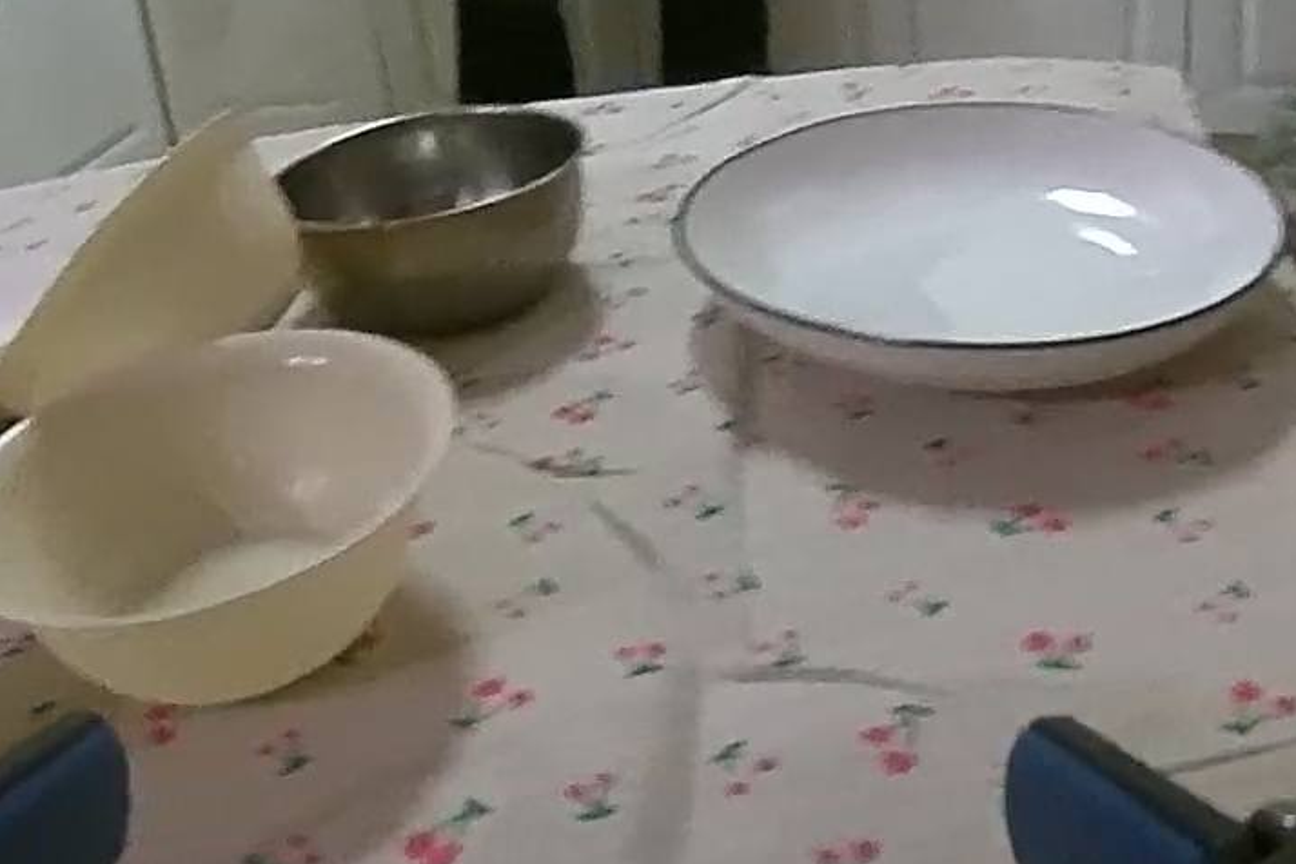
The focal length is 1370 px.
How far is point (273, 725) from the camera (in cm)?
24.5
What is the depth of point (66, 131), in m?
1.773
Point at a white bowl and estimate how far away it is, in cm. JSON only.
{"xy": [200, 520], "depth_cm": 30.2}
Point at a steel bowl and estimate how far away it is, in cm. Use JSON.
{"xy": [432, 225], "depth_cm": 36.3}
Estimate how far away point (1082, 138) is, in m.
0.394
